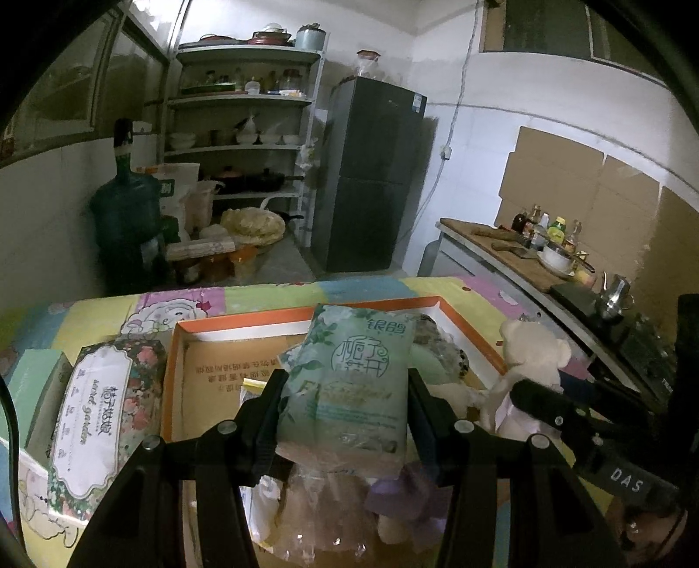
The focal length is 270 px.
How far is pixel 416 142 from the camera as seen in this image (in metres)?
1.60

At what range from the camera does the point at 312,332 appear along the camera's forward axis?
0.12 meters

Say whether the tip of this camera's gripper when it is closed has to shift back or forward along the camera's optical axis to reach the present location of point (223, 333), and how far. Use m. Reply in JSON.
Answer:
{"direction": "forward", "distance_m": 0.100}

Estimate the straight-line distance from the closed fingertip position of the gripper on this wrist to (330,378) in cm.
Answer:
2.9

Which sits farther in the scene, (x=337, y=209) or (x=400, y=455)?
(x=337, y=209)

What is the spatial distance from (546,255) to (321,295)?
97.0 cm

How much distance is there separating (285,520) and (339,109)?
6.474 feet

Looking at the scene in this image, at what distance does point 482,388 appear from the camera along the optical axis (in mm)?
239

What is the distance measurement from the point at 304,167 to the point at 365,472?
5.886ft

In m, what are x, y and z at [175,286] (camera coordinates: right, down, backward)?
(-0.572, -0.065, -0.761)

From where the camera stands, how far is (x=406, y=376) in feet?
0.35

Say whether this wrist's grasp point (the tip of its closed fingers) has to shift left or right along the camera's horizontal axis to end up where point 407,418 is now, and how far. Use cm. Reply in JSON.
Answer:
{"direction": "right", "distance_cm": 2.4}

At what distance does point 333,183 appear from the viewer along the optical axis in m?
1.66

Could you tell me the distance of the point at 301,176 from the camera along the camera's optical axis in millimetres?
1705

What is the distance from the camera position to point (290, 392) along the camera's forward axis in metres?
0.10

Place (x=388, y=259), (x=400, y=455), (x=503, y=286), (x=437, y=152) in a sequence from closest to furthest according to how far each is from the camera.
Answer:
(x=400, y=455) → (x=503, y=286) → (x=437, y=152) → (x=388, y=259)

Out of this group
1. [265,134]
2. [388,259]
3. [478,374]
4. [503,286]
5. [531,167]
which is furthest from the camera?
[388,259]

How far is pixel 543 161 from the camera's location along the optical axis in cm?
95.3

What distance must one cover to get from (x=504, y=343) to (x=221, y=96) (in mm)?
1854

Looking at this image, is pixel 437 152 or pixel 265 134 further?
pixel 437 152

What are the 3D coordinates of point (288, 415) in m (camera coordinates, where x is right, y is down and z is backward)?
(-0.022, 0.041, -0.093)

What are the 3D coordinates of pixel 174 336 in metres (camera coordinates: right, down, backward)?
(-0.148, 0.026, -0.195)

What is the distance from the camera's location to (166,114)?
1.05 m

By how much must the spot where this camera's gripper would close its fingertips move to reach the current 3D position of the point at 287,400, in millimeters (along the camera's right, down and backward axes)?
(-23, 2, 33)

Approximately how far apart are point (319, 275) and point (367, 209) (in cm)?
59.4

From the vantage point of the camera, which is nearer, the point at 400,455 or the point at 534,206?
the point at 400,455

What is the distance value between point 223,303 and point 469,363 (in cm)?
28.9
